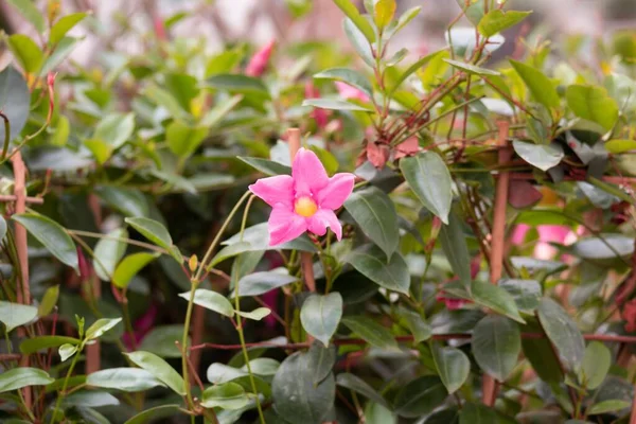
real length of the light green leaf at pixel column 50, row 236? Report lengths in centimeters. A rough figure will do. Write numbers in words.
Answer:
five centimetres
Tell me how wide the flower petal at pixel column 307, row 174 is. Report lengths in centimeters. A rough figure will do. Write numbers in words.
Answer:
two centimetres
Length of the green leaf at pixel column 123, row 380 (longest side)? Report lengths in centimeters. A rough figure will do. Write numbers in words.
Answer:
five centimetres
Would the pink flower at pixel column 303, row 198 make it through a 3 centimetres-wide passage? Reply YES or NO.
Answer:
NO
